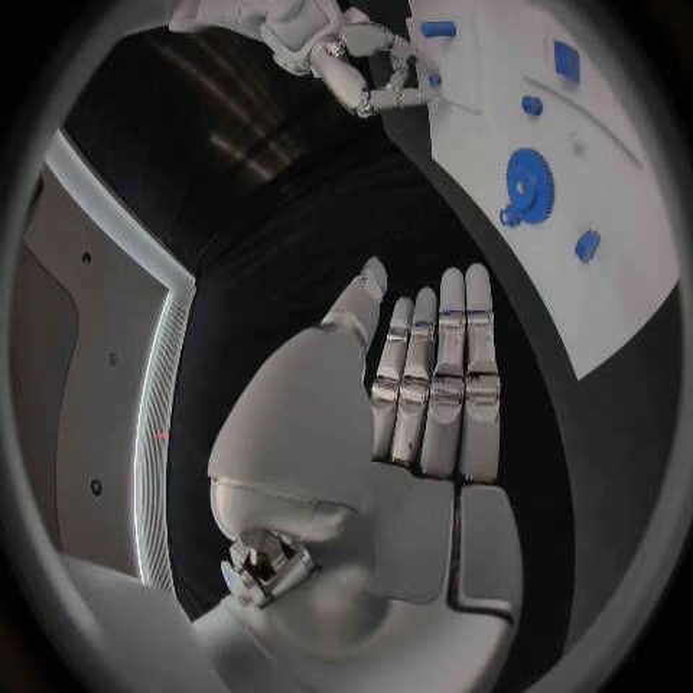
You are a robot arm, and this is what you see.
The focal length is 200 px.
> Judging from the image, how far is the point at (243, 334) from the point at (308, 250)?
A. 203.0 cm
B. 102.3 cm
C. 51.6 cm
C. 51.6 cm
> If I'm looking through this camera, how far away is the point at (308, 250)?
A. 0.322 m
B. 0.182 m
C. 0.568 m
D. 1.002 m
D. 1.002 m
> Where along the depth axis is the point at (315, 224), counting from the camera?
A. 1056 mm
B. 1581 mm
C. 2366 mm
A. 1056 mm
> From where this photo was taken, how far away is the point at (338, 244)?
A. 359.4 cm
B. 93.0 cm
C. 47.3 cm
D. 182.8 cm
B. 93.0 cm
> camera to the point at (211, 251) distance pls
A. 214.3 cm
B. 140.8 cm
B. 140.8 cm
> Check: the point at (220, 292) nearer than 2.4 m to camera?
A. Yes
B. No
A. Yes
